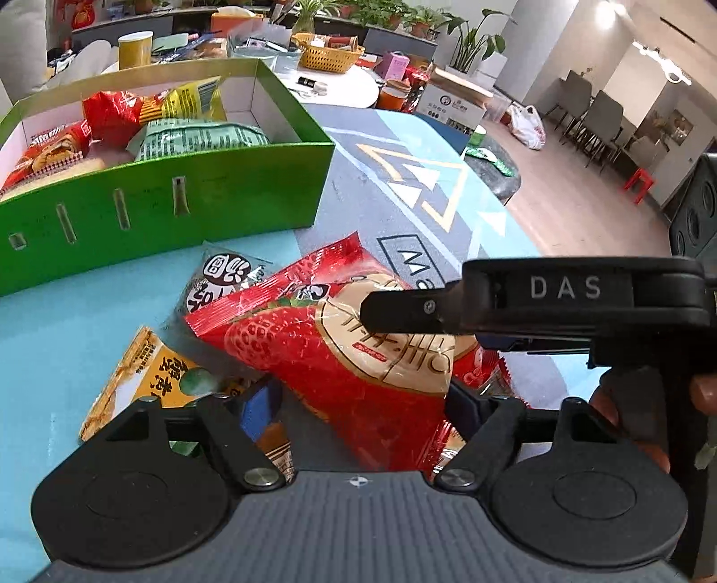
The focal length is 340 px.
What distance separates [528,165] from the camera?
6.670ft

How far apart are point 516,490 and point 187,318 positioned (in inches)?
5.40

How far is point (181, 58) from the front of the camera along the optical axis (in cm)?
57.9

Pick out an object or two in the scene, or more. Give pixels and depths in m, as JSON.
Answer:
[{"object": "brown packet", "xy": [276, 444], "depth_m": 0.142}, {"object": "red strawberry snack bag", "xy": [314, 354], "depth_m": 0.127}, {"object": "black-and-white packet", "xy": [224, 278], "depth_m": 0.160}, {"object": "cluttered white table", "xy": [351, 90], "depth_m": 0.701}, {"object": "green box", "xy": [157, 211], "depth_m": 0.160}, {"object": "yellow packet", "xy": [148, 372], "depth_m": 0.130}]

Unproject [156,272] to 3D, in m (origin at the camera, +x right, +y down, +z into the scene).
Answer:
(-0.123, -0.017, 0.178)

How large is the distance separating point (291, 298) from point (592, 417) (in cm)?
12.3

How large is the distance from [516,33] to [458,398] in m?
4.275

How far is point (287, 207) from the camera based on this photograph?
0.210 m

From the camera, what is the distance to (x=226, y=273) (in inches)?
6.38

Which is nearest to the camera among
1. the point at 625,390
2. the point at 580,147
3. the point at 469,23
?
the point at 625,390

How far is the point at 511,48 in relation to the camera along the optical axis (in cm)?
274.8

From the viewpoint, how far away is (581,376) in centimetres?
22.9

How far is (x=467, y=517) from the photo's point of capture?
1.89 inches

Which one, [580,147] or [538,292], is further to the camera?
[580,147]

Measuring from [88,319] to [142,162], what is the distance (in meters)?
0.093

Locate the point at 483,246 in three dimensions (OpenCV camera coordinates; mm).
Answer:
(113, -48, 285)

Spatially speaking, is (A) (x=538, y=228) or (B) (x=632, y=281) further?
(A) (x=538, y=228)

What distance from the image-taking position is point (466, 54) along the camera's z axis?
89.06 inches
